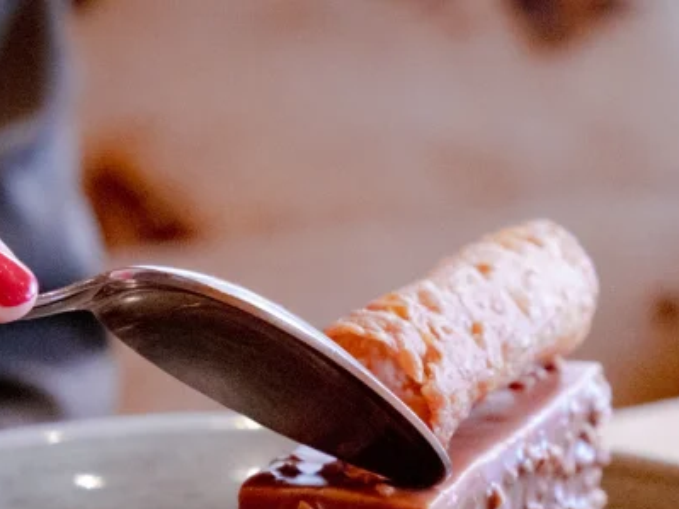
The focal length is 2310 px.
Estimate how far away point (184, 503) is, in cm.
53.7
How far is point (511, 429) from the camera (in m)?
0.465
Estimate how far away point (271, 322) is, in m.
0.398
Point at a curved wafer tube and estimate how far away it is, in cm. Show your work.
Location: (475, 322)
Endpoints: (373, 373), (591, 261)
Size in the image = sqrt((591 - 373)**2 + (373 - 261)**2) = 245 px
Physical size ~ 4.9 cm
Distance = focal length * physical size / size in the image = 2310 * 4.9 / 245 = 46.2 cm
